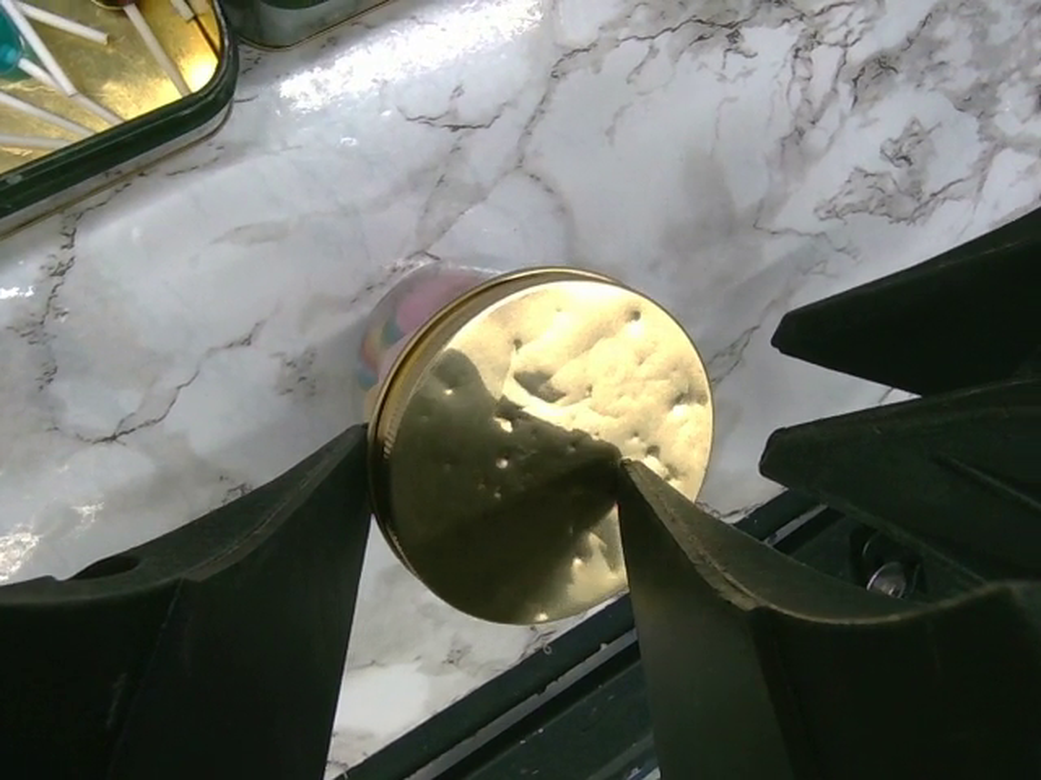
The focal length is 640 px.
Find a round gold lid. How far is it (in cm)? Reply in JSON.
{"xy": [555, 374], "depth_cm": 13.7}
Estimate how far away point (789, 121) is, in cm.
23.8
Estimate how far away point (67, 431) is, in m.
0.168
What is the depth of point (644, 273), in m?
0.229
